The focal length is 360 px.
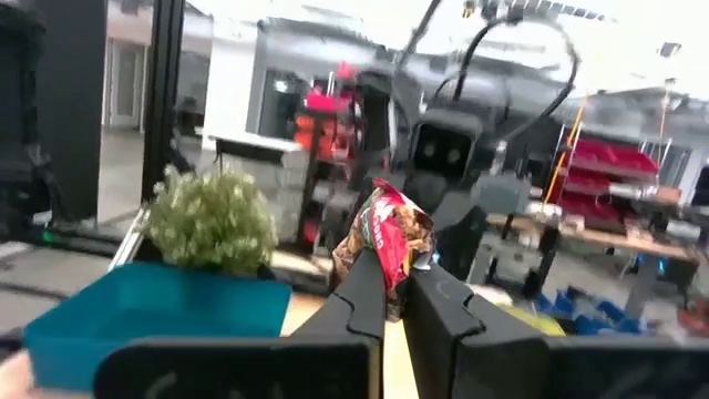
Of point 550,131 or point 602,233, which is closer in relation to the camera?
point 602,233

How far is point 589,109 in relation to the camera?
4.536 metres

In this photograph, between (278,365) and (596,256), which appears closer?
(278,365)

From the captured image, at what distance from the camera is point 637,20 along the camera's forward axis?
11.794 feet

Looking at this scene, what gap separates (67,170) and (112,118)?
7.258ft

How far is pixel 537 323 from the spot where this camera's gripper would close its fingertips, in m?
0.589

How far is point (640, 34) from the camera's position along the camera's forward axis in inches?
145.48

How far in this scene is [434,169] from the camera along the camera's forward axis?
0.890ft

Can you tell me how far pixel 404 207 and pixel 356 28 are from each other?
4.770 m

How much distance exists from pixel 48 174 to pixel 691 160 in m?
5.868

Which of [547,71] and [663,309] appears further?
[547,71]

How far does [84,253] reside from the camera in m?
0.660

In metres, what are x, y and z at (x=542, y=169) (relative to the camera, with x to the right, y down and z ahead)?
(2.291, -0.390, 4.386)

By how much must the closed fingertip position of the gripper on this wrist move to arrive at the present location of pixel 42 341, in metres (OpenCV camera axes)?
(-0.319, 0.120, 0.238)

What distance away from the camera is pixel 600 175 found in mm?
4127

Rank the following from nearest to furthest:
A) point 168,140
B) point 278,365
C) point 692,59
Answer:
1. point 278,365
2. point 168,140
3. point 692,59

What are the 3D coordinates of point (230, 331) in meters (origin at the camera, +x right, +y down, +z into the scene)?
(-0.185, 0.193, 0.525)

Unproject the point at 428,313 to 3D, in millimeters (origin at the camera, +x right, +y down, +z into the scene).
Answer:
(15, 23, 72)

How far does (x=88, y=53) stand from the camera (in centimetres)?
251.2

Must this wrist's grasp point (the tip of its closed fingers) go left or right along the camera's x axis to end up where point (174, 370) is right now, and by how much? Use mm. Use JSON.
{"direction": "left", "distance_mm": 29}

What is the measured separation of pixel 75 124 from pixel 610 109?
18.467 ft

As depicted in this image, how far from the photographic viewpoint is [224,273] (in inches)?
21.11

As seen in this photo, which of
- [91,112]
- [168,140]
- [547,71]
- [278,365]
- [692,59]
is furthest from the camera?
[547,71]

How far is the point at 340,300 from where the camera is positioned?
7.1 cm

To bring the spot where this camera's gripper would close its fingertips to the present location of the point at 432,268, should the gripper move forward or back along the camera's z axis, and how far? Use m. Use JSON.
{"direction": "back", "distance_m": 0.020}

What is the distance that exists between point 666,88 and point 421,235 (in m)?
5.667

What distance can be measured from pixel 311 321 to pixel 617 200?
15.461 feet
